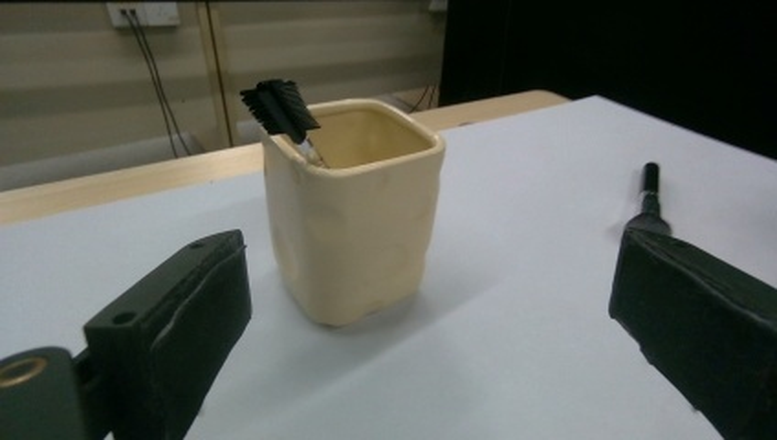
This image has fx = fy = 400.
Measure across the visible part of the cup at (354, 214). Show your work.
True size ≈ 13.5 cm
Edge pixels: (354, 99), (354, 321)
Apparent size = 321 − 99 = 222 px
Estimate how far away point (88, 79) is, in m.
1.097
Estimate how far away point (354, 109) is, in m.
0.248
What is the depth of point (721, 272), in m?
0.071
